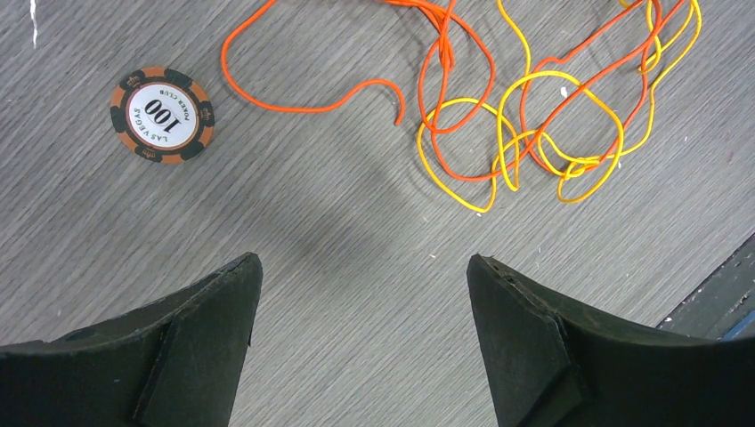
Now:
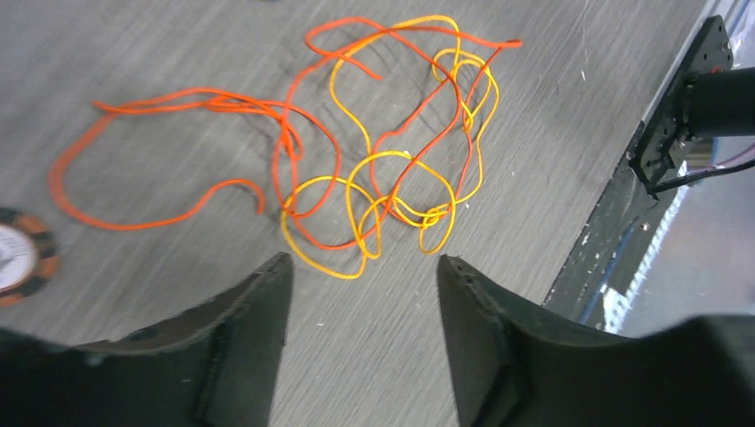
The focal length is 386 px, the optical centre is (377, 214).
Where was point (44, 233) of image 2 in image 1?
[208, 103]
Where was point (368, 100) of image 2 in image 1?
[534, 20]
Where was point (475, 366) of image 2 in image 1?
on the gripper
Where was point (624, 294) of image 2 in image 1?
out of view
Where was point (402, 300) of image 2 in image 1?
[522, 253]
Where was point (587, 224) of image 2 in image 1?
out of view
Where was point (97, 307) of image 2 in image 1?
[239, 184]
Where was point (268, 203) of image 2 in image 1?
[408, 115]
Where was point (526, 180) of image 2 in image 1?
[701, 150]
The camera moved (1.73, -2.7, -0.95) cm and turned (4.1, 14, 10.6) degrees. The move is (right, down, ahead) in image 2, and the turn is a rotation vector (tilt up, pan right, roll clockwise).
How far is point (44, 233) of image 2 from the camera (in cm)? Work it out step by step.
In image 1: (208, 103)
Lens distortion: small
With the camera's turn undone = (208, 103) rotated by (-4.1, -14, -10.6) degrees = (65, 164)
Disparity in y = 164 − 233 = -69 px
Pixels from centre = 164 − 214 = -50 px
Depth = (focal length × move down − pixels from centre × move ahead) / disparity = (386 × (-2.7) − (-50) × (-0.95)) / (-69) = (-1042.2 − 47.5) / (-69) = -1089.7 / (-69) = 15.8 cm
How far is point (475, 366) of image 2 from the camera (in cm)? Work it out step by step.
In image 1: it moves with the camera, so can't triangulate
Estimated depth ≈ 9.6 cm
